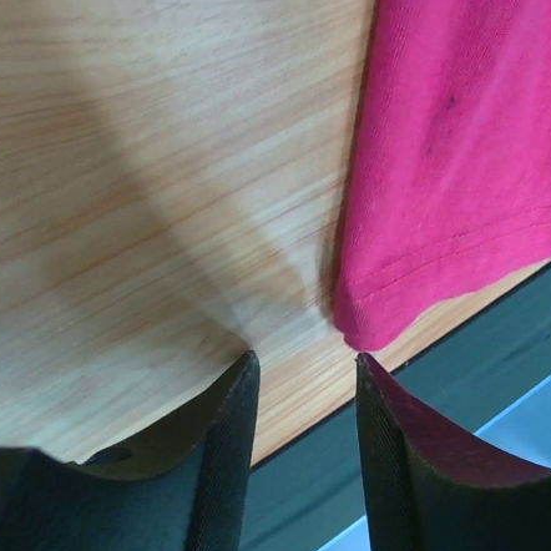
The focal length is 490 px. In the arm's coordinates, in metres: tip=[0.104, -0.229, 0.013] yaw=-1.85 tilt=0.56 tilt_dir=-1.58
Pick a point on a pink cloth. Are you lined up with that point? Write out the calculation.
Pink cloth: at (529, 129)
Where the gripper would land: (289, 346)
Error right in the picture ≈ 0.079 m
Error up in the picture ≈ 0.057 m
Picture right, in the arm's axes = (cos(yaw), sin(yaw)) = (cos(-1.85), sin(-1.85)) = (-0.276, -0.961)
Picture up, in the arm's axes = (-sin(yaw), cos(yaw)) = (0.961, -0.276)
Move = error right × picture right + error up × picture up = 0.079 × (-0.276, -0.961) + 0.057 × (0.961, -0.276) = (0.033, -0.092) m
Goal = tip + move = (0.104, -0.229) + (0.033, -0.092) = (0.137, -0.321) m
Length of the move = √(0.033² + (-0.092)²) = 0.098 m
Lined up (within 0.02 m)? 0.098 ≥ 0.02, so no
